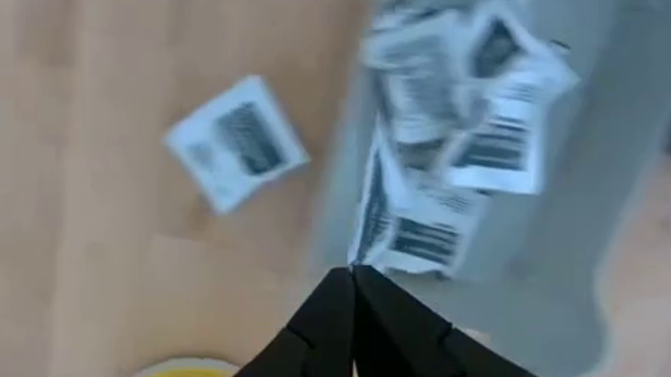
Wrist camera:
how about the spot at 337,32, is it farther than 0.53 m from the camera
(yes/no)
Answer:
no
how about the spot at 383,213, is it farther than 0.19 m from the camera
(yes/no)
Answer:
yes
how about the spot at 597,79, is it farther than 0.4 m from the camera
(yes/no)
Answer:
no
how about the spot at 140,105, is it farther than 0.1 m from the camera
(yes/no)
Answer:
yes
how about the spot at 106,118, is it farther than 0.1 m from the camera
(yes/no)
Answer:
yes
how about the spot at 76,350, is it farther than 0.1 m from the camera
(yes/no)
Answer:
yes
